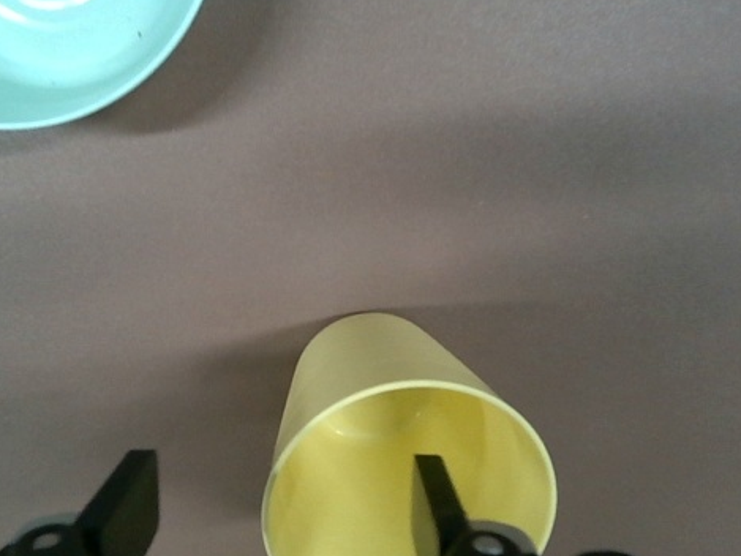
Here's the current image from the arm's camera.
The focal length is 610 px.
[request] Does aligning the hand with the yellow cup seen at (375, 381) involve moving right?
[reply] yes
[request] Can you tell how far the yellow cup seen at (375, 381) is from the camera, in m? Use a full sentence.
[reply] The depth of the yellow cup seen at (375, 381) is 0.150 m.
